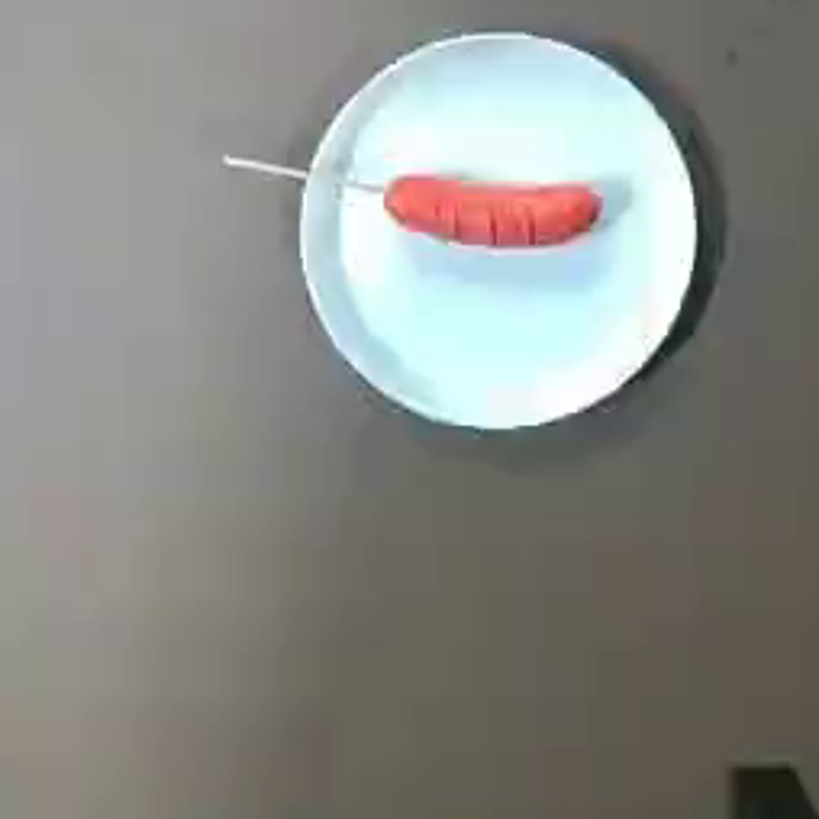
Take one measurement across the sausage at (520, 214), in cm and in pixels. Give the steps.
Real size: about 9.9 cm
Opposite edges: (384, 206), (599, 220)
Size in the image = sqrt((599 - 384)^2 + (220 - 206)^2) = 215 px
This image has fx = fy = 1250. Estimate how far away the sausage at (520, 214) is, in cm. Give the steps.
Depth = focal length * real size / size in the image = 1250 * 9.9 / 215 = 57.6 cm
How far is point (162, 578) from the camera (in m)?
0.636
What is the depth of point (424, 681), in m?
0.638
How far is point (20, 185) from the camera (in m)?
0.607
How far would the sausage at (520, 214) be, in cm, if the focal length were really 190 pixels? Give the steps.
Depth = focal length * real size / size in the image = 190 * 9.9 / 215 = 8.7 cm
